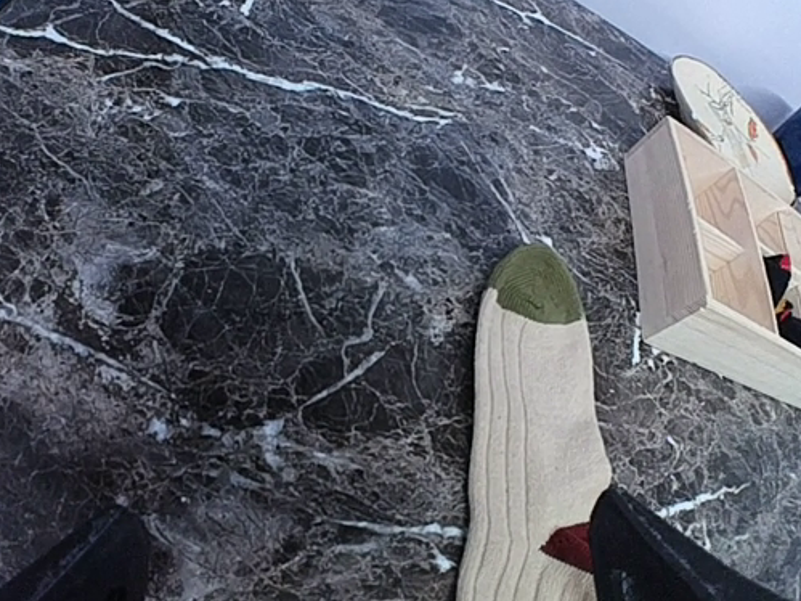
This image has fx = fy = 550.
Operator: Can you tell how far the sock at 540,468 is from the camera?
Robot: 8.9 inches
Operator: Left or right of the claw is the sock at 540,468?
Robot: Right
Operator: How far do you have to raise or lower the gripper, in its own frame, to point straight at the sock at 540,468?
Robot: Down 3.8 inches
